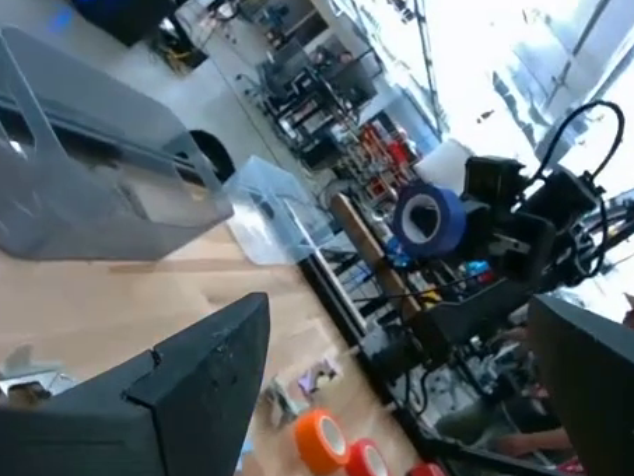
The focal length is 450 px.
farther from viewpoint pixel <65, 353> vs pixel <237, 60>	pixel <237, 60>
